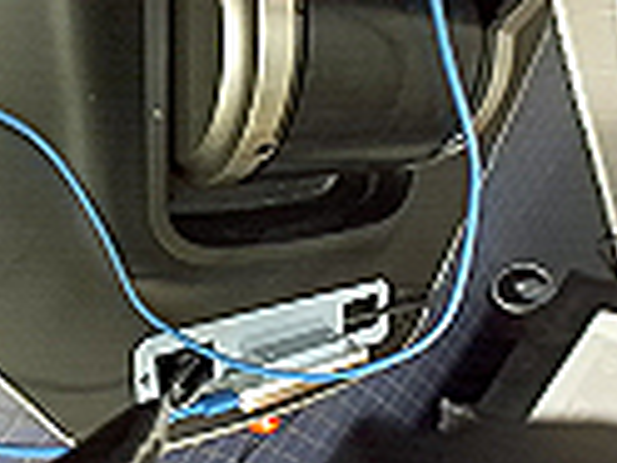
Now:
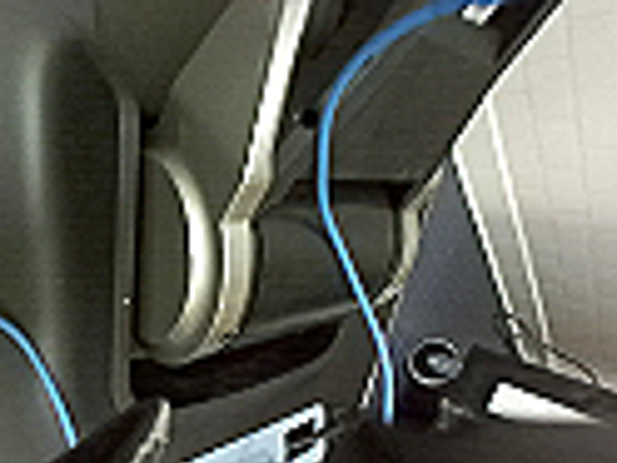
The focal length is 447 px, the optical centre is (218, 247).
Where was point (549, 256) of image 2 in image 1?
out of view
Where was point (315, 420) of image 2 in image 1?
[379, 296]
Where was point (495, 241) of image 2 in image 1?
[608, 156]
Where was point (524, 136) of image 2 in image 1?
out of view
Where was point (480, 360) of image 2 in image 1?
[577, 286]
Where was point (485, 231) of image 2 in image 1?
[596, 144]
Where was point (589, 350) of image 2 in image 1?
out of view
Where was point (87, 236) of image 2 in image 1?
[116, 45]
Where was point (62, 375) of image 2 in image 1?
[99, 203]
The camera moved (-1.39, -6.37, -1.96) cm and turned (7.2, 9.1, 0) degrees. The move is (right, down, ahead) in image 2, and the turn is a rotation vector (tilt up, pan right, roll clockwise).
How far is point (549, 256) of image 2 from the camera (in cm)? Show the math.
Match in image 1: out of view, so can't triangulate
Depth ≈ 127.6 cm
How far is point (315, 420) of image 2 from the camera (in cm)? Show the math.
Match in image 1: (379, 296)
Lens distortion: small
With the camera's turn undone = (379, 296) rotated by (-7.2, -9.1, 0) degrees = (305, 351)
Disparity in y = 351 - 420 = -69 px
Pixels from centre = 351 - 247 = 104 px
Depth = (focal length × move down - pixels from centre × move ahead) / disparity = (447 × (-6.37) - 104 × (-1.96)) / (-69) = (-2847.39 - (-203.84)) / (-69) = -2643.55 / (-69) = 38.3 cm
